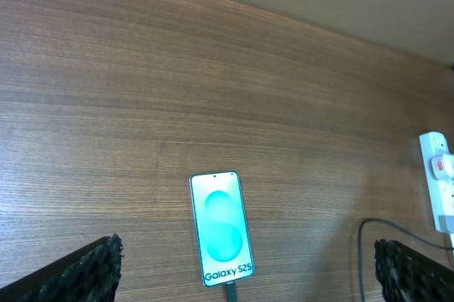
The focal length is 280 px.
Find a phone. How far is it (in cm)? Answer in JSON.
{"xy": [227, 263], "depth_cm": 36.3}
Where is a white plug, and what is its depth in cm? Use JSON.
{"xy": [450, 169], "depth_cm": 52.3}
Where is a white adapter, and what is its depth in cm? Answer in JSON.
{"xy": [445, 205], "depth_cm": 53.8}
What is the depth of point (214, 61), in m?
0.449
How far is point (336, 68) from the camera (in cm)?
55.3
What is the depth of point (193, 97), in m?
0.418
